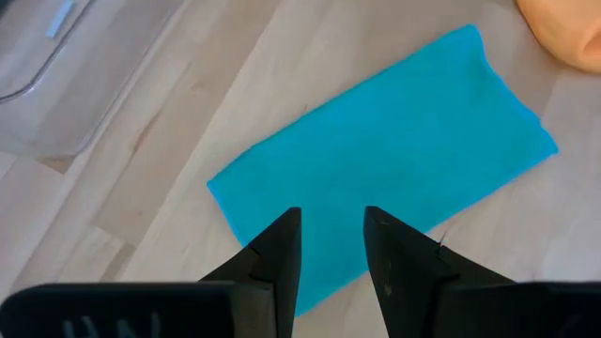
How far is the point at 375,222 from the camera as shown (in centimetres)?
9.3

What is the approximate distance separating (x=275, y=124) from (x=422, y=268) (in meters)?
0.237

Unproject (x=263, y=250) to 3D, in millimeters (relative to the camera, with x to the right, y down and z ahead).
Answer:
(-9, 18, 72)

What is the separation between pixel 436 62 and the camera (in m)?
0.292

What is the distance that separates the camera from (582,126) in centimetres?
29.0

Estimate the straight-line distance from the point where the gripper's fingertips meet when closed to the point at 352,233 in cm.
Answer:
16.5

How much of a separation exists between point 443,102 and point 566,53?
12.9cm

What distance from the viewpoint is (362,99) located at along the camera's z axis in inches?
11.25

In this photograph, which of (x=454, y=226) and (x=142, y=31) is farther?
(x=142, y=31)

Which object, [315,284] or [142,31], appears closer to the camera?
[315,284]

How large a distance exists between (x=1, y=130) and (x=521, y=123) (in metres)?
0.485

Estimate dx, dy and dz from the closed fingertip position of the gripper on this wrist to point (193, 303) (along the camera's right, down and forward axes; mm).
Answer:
(-23, -4, -74)

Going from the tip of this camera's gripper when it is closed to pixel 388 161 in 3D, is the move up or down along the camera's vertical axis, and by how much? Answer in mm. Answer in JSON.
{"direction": "up", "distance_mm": 29}

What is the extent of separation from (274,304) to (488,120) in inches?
11.66

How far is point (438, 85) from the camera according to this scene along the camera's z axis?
0.289 metres

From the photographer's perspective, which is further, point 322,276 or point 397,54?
point 397,54

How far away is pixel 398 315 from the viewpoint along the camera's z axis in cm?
7.8

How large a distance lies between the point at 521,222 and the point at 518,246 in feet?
0.070

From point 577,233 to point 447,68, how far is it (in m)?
0.191

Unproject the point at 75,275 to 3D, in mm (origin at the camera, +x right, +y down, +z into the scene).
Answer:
(-199, 90, 263)

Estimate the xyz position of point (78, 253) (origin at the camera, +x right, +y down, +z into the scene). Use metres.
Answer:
(-0.198, 0.072, 0.265)

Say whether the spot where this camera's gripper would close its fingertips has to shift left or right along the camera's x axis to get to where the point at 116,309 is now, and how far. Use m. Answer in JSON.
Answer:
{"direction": "left", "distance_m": 0.032}

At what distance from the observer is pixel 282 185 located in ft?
0.891

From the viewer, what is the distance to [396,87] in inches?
11.34

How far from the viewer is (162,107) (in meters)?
0.288
